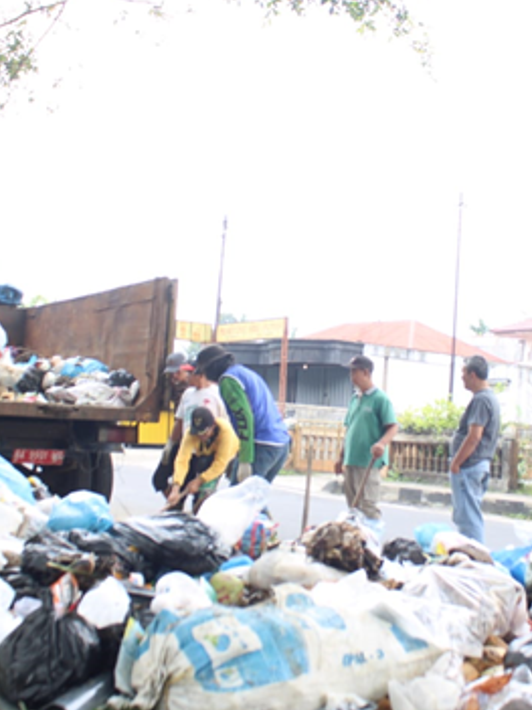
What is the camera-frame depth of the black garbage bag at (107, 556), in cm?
411.3
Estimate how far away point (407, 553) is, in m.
5.064
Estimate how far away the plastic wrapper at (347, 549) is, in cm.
433.2
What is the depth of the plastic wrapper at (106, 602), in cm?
346.1
